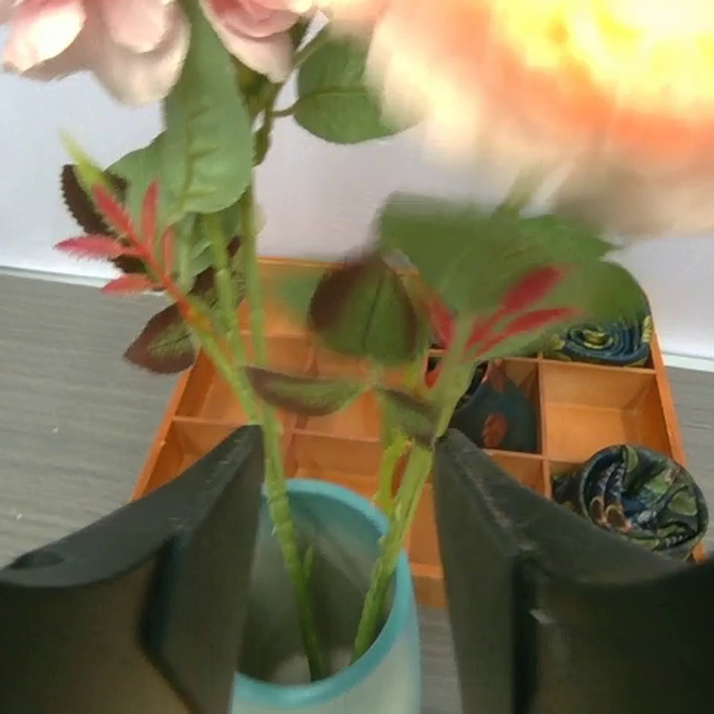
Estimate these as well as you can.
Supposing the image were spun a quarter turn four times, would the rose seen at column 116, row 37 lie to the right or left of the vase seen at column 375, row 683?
left
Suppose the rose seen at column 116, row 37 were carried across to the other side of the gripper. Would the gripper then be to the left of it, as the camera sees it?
yes
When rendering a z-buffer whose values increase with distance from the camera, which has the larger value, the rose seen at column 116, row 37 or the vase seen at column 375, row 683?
the vase
